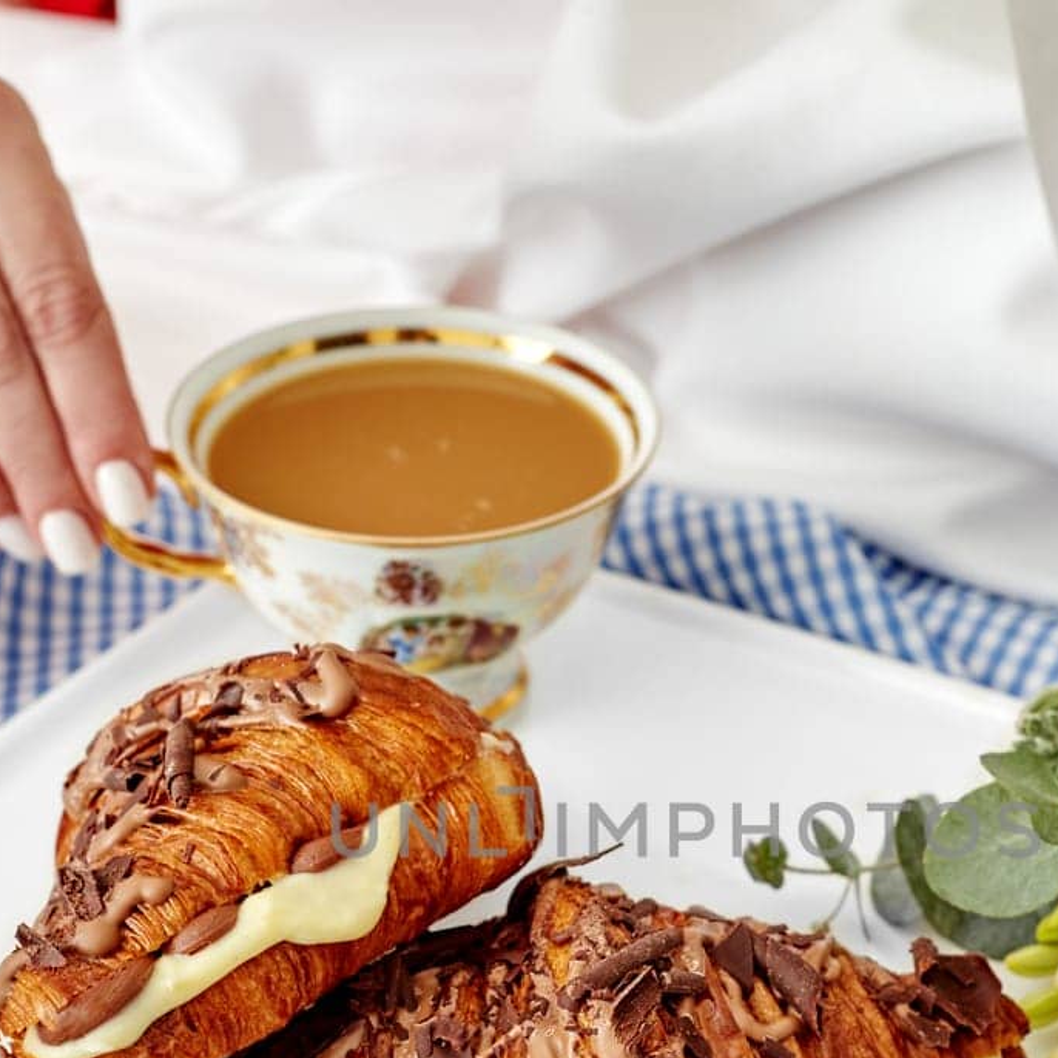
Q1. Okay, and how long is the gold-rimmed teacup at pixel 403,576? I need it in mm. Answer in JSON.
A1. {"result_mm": 101}

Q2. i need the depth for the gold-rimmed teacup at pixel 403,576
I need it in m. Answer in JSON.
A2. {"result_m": 0.691}

